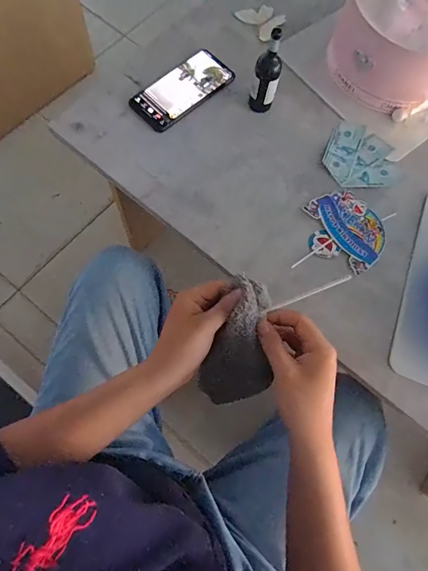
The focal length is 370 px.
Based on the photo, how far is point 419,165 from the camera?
1.765 feet

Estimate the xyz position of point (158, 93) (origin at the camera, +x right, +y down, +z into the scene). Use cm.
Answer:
(-8.2, -28.4, 53.7)

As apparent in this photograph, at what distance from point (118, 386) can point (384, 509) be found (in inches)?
36.27

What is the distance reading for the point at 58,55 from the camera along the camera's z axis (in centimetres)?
102.8

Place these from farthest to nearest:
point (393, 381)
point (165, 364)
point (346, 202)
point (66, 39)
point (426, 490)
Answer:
1. point (66, 39)
2. point (426, 490)
3. point (346, 202)
4. point (393, 381)
5. point (165, 364)

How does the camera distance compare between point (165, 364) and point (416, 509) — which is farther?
point (416, 509)

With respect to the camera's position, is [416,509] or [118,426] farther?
[416,509]

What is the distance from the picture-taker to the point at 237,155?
520 millimetres

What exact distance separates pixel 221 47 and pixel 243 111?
127mm

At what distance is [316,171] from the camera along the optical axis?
1.713 feet

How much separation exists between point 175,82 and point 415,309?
0.463 meters

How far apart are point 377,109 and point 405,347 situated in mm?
357

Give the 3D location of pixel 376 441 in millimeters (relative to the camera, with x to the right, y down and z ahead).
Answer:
(212, 204, 493)

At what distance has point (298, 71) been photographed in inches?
22.83

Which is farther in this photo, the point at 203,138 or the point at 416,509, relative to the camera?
the point at 416,509

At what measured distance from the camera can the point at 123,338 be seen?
0.494 m

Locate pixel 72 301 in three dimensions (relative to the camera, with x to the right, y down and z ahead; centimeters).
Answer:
(-19.5, 2.1, 50.4)

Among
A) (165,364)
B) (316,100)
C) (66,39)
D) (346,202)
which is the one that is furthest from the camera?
(66,39)

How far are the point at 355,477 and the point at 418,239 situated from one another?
320 mm

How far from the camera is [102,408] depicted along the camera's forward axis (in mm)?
322

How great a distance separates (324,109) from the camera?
1.829ft

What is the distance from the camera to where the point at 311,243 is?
491 mm

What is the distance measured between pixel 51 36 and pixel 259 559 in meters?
1.235
